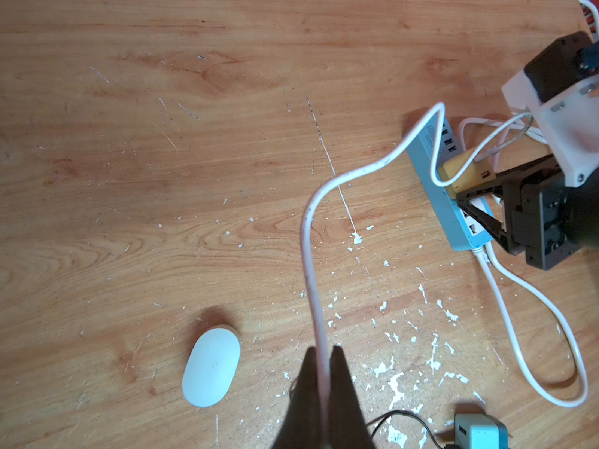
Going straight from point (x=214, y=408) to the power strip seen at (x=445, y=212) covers 31 cm.
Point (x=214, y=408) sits 25 cm from the camera.
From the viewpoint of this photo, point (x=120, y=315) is 25 cm away.
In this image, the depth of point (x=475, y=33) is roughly 37 cm.
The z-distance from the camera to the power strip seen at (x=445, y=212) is 29 cm.
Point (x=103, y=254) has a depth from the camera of 26 cm.
